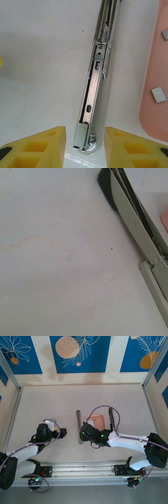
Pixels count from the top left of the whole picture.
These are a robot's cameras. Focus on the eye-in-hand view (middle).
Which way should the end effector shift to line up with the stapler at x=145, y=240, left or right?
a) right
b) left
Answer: a)
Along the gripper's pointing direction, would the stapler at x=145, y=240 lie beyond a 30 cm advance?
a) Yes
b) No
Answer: b)
